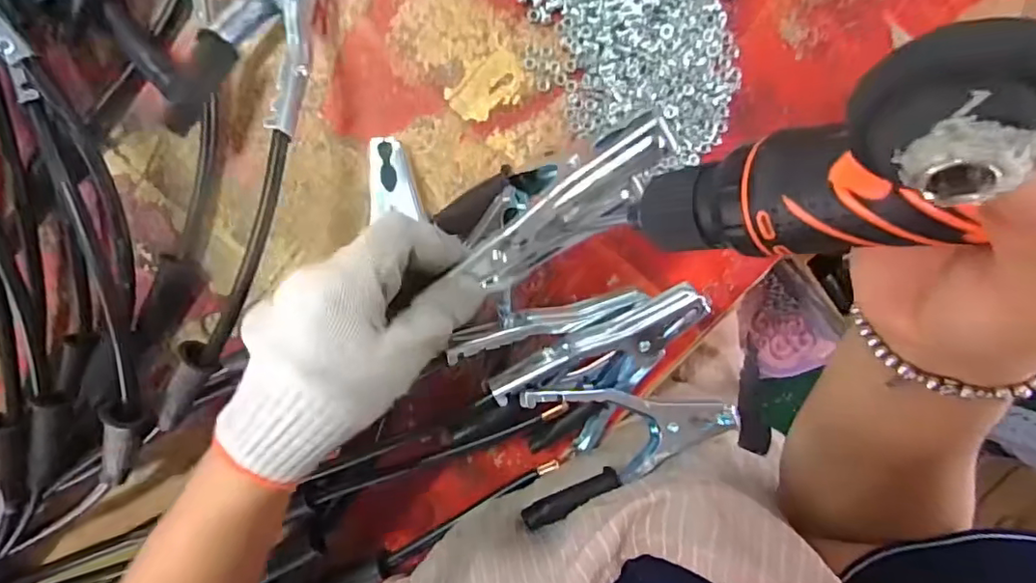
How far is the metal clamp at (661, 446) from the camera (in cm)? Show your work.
Opposite edges: (525, 405), (730, 405)
Real size: about 12.9 cm
Apparent size = 730 - 525 = 205 px
Focal length: about 570 px
Distance from the camera = focal length * real size / apparent size = 570 * 12.9 / 205 = 35.9 cm
